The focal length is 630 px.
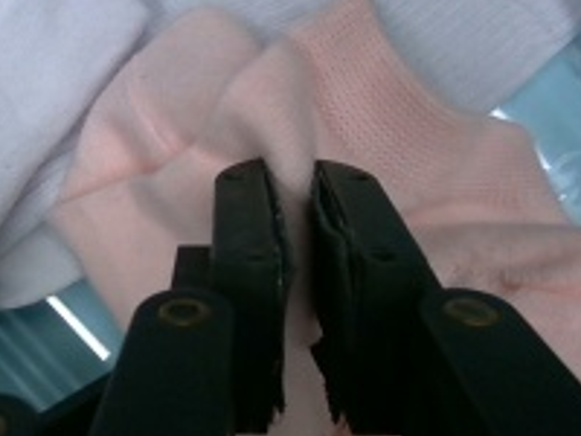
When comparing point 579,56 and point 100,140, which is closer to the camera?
point 100,140

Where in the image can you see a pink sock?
(495,187)

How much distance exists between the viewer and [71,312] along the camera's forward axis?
15.7 centimetres

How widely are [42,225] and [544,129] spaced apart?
129 millimetres

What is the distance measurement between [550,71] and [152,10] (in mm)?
105

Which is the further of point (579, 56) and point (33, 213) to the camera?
point (579, 56)

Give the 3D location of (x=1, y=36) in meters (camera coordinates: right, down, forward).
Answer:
(-0.059, -0.037, 0.121)

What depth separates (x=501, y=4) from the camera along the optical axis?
0.159 meters

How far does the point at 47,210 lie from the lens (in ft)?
0.427

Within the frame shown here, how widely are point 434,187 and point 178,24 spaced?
0.202 ft

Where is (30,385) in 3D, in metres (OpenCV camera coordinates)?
(-0.066, 0.042, 0.157)

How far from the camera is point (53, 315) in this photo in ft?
0.512

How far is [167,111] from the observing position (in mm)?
116

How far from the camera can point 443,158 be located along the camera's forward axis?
13.2 centimetres

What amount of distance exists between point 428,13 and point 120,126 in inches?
3.35

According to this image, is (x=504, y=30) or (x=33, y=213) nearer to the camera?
(x=33, y=213)

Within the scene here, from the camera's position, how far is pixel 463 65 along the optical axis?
6.33 inches

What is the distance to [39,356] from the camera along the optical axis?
0.513 ft
